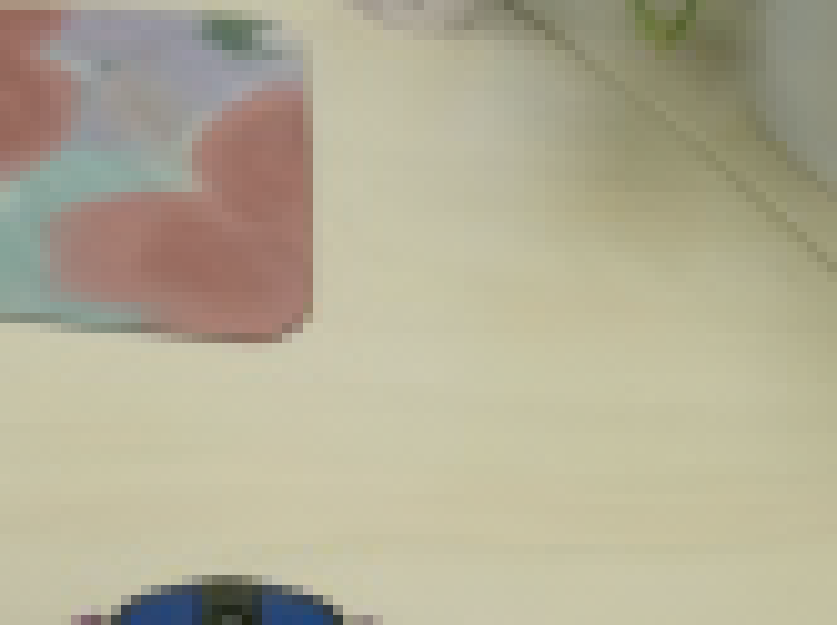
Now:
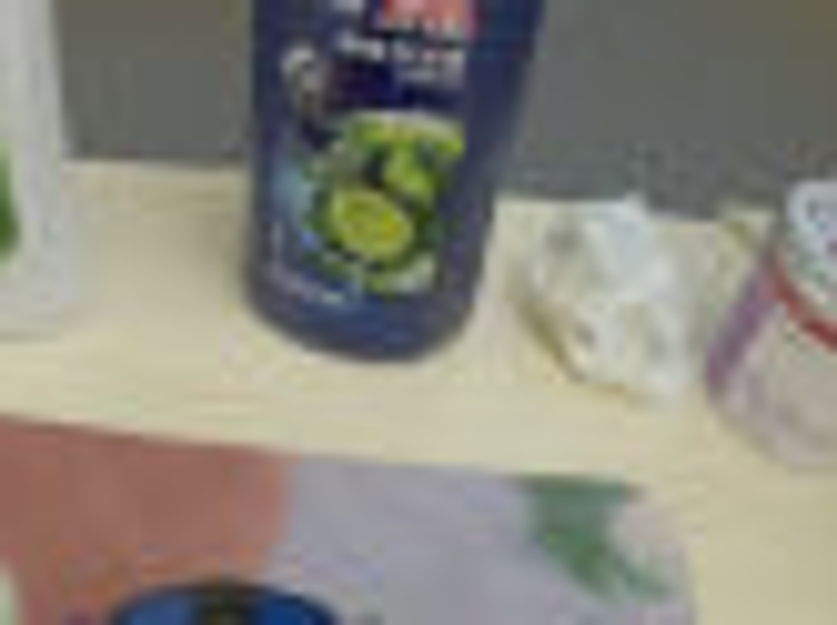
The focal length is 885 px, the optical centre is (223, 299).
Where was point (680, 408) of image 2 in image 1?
[324, 0]
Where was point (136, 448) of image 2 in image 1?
out of view
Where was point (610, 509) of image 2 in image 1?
[259, 30]
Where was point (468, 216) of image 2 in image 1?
out of view
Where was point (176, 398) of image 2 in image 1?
out of view
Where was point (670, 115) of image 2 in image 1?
out of view
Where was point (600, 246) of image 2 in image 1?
out of view
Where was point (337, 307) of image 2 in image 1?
out of view
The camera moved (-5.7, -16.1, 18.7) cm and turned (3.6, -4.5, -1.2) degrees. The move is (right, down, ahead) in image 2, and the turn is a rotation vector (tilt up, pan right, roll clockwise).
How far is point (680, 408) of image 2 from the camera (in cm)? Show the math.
Match in image 1: (324, 0)
Lens distortion: too large to triangulate
Depth by eye ≈ 25.8 cm
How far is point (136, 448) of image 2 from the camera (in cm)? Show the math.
Match in image 1: out of view, so can't triangulate
Depth by eye ≈ 24.2 cm
